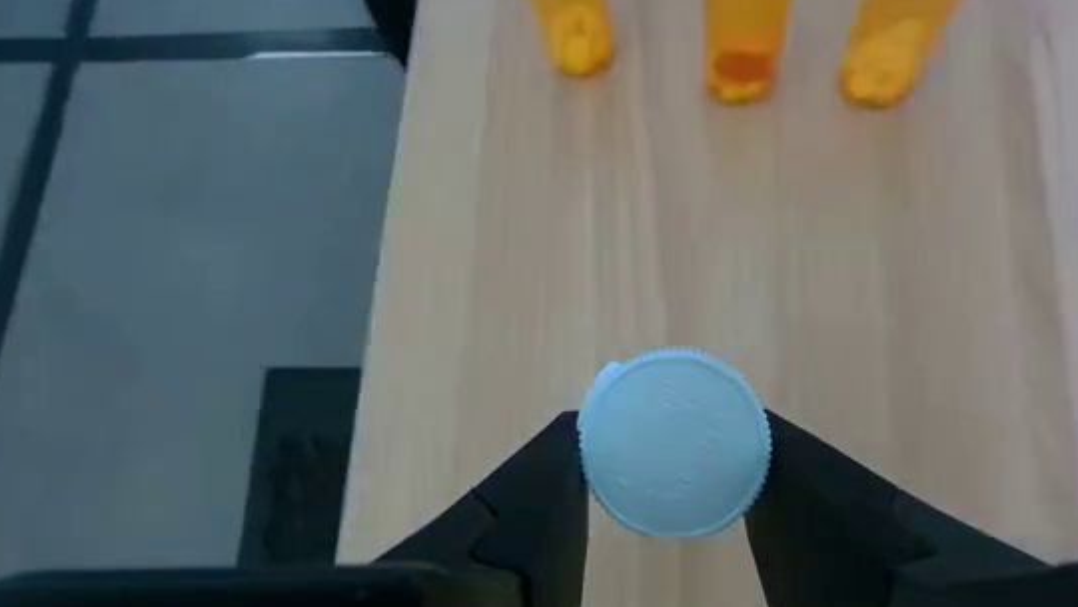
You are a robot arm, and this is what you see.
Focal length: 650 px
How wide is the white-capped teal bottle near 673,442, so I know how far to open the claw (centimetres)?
around 2.6 cm
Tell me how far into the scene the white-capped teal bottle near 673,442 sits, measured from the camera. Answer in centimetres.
around 8.6 cm
